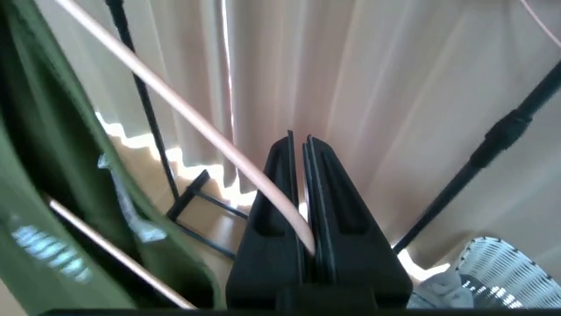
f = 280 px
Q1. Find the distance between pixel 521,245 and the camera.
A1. about 25.6in

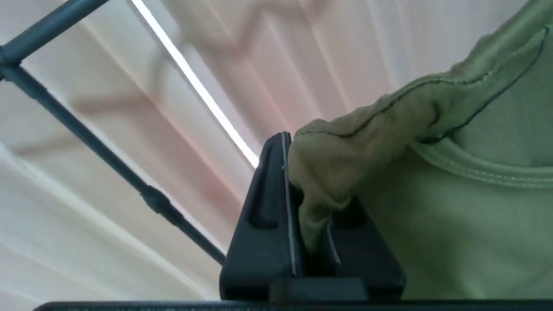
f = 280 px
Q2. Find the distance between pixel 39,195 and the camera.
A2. about 25.5in

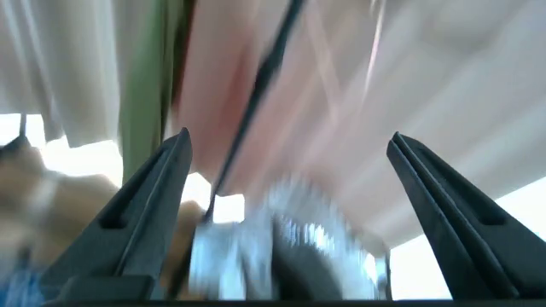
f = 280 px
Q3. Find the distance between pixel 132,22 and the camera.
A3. about 24.5in

